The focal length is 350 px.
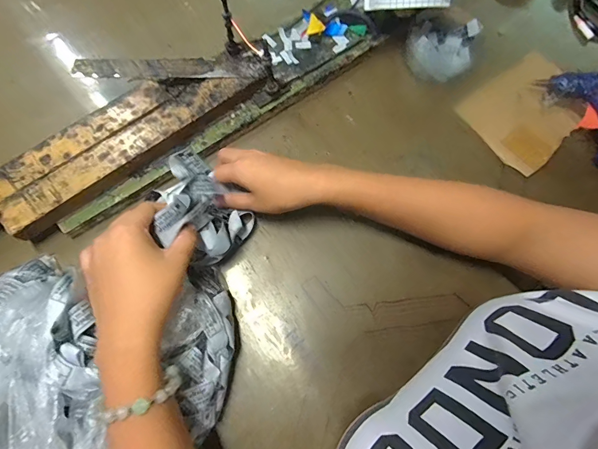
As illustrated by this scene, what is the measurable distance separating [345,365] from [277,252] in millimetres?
141

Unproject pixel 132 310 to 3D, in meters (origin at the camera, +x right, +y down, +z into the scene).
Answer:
(-0.118, 0.061, 0.259)

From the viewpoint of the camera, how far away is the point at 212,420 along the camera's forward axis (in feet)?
1.051

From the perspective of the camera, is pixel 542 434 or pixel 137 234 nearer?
pixel 542 434

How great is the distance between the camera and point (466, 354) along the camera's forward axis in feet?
0.819

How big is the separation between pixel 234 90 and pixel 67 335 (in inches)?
11.71

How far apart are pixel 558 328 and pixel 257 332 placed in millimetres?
265

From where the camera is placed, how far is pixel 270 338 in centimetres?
37.0

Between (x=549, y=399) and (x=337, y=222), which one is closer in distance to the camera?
(x=549, y=399)

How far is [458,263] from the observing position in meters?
0.392

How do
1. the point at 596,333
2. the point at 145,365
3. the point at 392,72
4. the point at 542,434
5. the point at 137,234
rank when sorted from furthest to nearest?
the point at 392,72 → the point at 137,234 → the point at 145,365 → the point at 596,333 → the point at 542,434

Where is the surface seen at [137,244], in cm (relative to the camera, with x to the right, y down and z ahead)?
(-12.2, 1.5, 27.5)

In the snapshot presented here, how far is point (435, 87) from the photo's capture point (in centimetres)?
46.0

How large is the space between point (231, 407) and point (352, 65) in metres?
0.434

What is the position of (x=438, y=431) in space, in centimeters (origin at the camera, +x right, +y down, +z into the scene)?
(8.7, 12.8, 21.3)

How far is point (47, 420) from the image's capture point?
0.828ft

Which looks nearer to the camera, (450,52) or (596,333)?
(596,333)

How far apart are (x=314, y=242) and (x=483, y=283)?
195mm

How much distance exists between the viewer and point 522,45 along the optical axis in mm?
485

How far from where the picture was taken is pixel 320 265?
0.395 metres

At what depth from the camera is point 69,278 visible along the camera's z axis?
29.9cm

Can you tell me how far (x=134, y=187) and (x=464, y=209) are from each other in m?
0.352

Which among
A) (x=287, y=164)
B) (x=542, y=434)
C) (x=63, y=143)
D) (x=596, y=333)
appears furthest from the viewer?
(x=63, y=143)
